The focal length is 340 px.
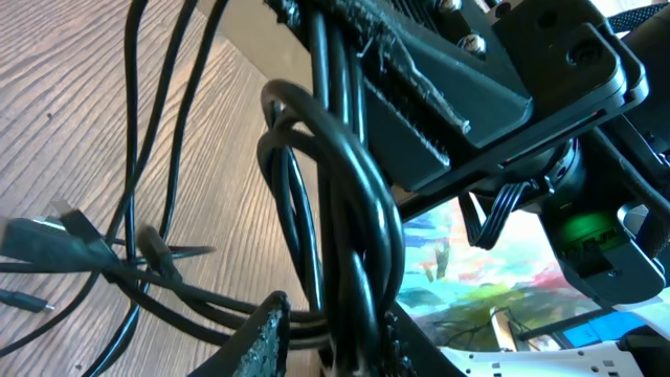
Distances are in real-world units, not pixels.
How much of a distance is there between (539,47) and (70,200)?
0.394 meters

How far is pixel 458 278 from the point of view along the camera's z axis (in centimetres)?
131.8

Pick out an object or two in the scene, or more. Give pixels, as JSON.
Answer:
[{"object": "plug", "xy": [47, 240]}]

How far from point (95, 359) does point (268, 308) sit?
30.4 cm

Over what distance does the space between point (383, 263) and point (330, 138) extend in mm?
31

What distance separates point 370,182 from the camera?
75 mm

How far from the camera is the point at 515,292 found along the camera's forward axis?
1378mm

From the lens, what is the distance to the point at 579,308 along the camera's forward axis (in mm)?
1412

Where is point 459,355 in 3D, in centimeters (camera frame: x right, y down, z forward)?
(14.6, 19.7, 40.0)

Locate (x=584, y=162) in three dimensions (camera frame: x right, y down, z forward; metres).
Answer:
(0.124, -0.013, 0.168)

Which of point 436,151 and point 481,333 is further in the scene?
point 481,333

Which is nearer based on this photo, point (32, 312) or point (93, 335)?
point (32, 312)

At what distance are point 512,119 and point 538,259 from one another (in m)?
1.316

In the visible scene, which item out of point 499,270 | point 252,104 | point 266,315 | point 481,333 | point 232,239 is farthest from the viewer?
point 481,333

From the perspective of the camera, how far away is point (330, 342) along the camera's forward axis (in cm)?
9.3

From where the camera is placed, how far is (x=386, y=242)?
0.254 ft

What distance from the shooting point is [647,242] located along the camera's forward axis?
0.172 m

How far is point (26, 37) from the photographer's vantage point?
1.180ft
